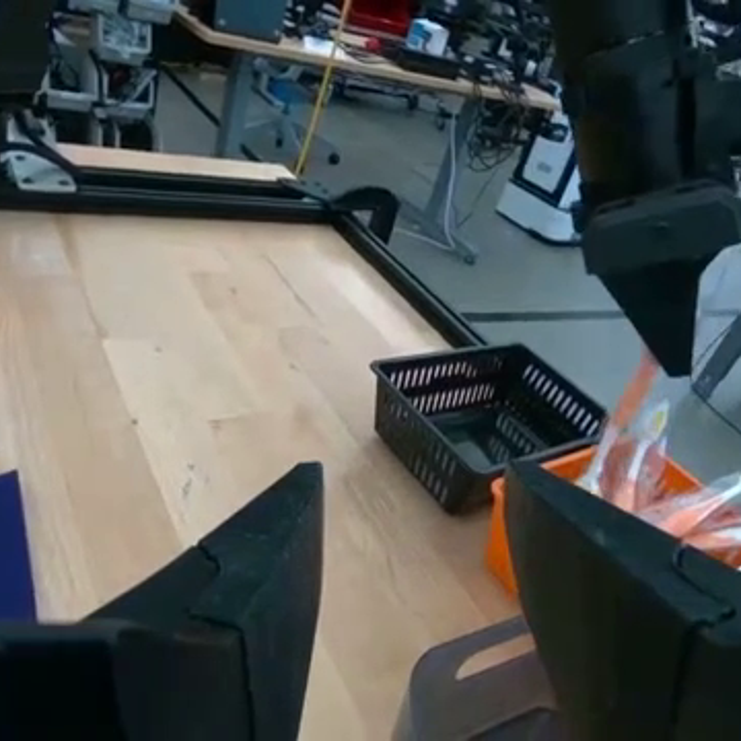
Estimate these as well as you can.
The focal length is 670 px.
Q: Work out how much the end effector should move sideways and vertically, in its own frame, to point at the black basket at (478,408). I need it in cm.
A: right 9.2, down 15.4
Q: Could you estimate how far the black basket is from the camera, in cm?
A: 52.3
